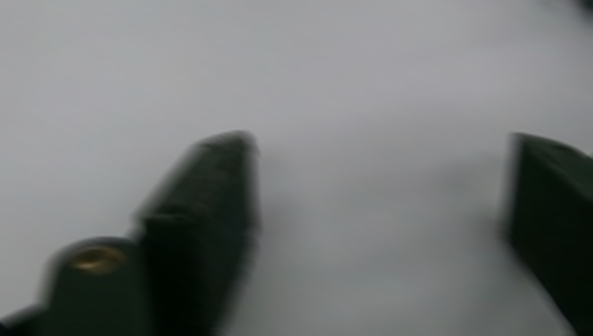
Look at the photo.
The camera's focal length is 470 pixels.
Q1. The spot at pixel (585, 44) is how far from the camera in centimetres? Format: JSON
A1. {"result_cm": 12.8}

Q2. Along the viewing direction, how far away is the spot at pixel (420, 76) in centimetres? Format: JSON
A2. {"result_cm": 12.9}

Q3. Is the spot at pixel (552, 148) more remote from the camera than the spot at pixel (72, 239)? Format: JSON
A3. {"result": false}

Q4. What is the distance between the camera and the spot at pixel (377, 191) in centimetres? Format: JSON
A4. {"result_cm": 11.4}

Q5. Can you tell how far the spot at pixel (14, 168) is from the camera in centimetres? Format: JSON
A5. {"result_cm": 12.7}

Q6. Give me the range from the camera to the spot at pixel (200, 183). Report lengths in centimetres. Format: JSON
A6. {"result_cm": 7.7}

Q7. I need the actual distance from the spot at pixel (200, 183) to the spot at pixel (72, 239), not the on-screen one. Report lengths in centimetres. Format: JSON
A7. {"result_cm": 5.6}

